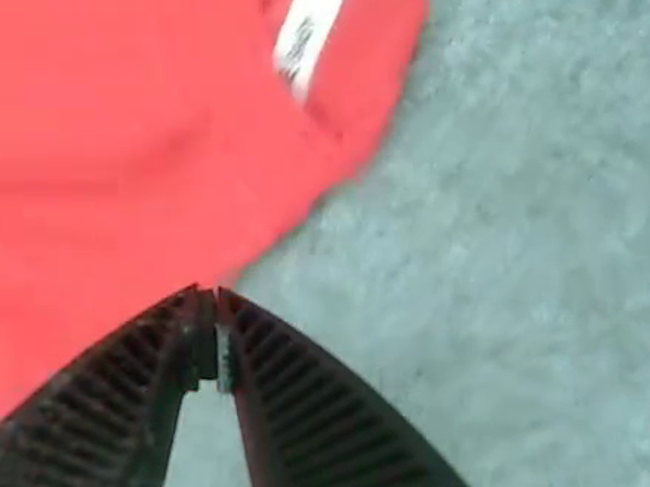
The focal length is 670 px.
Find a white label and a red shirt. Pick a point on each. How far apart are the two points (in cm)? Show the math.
White label: pixel (314, 5), depth ≈ 17.1 cm
Red shirt: pixel (8, 136), depth ≈ 18.1 cm
Gap across the image ≈ 8.8 cm
Depth gap = 18.1 − 17.1 = 1.0 cm
Distance = √(gap across the image² + depth gap²) = √(8.8² + 1.0²) = 8.9 cm
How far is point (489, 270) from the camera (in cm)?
20.2
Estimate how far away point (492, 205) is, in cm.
19.5
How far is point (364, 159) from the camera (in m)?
0.187
